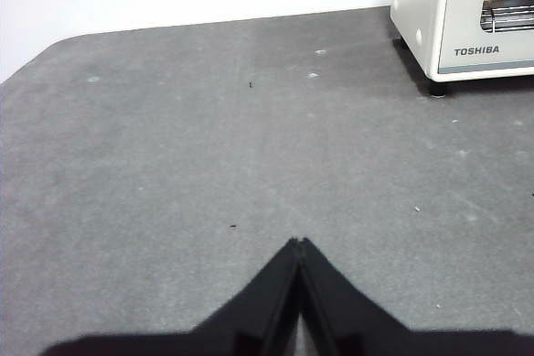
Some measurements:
Tool tip moves 600 millimeters along its heading. Still short of the oven at <479, 12> afterwards? True or false?
False.
In the wrist image, what vertical offset does the oven at <479, 12> have from the end effector's pointing axis? Roughly is fine. Tell me briefly.
It's 71 millimeters up.
Tell me which way, left or right, the TCP should go for the oven at <479, 12>. Tell me briefly.
Going by the photo, right.
